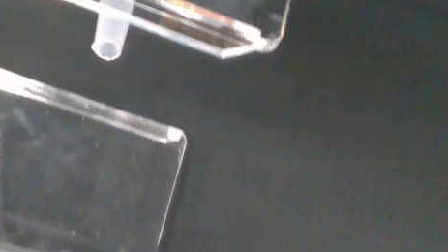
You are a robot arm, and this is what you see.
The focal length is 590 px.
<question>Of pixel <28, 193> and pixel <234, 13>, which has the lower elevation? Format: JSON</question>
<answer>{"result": "pixel <28, 193>"}</answer>
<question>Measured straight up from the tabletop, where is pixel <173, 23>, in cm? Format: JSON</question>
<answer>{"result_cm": 17.8}</answer>
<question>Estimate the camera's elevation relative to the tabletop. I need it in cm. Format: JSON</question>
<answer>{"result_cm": 29.3}</answer>
